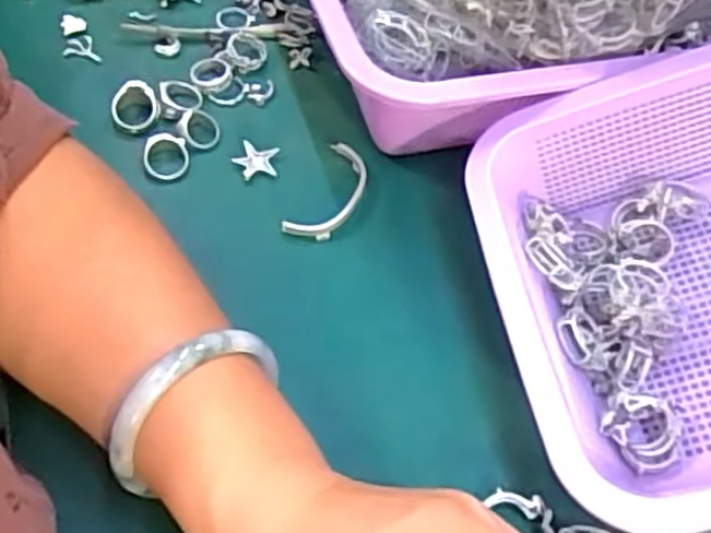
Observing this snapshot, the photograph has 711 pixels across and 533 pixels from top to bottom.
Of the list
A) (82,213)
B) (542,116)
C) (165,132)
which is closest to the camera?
(82,213)

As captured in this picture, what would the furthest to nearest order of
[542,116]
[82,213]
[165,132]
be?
[165,132] > [542,116] > [82,213]

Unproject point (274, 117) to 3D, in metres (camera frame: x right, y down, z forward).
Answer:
(-0.046, -0.084, 0.433)

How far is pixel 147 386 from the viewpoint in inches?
10.35

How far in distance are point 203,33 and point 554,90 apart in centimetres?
21.0

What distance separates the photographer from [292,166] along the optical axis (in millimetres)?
417

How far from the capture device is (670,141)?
0.383m

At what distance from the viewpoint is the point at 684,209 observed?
38.1 cm

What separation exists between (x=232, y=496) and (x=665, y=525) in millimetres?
148

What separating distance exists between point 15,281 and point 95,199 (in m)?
0.044

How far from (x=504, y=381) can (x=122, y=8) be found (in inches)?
12.10

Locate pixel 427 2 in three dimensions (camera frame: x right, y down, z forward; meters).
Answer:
(0.035, -0.130, 0.377)

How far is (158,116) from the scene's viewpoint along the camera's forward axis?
0.417m

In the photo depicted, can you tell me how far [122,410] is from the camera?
26.5 centimetres

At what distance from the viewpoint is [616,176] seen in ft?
1.296

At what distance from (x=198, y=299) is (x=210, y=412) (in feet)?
0.167

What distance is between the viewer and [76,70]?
17.16 inches

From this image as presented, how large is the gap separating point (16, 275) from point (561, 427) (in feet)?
0.684

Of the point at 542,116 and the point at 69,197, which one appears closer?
the point at 69,197

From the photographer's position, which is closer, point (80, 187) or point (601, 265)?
point (80, 187)

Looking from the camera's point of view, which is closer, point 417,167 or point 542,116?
point 542,116

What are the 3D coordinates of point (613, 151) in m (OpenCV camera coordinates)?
(0.126, -0.057, 0.384)

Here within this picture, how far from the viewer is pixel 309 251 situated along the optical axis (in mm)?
390
